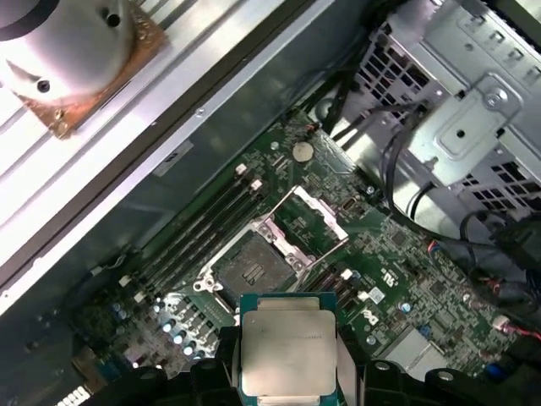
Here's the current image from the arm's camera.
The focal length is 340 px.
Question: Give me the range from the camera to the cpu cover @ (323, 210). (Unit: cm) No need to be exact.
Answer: roughly 32 cm

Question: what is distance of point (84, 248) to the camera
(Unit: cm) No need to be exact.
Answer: roughly 22 cm

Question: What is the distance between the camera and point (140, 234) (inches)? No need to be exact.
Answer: roughly 12 in

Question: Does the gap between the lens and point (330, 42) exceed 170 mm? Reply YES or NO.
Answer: YES

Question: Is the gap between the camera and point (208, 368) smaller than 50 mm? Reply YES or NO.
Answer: NO

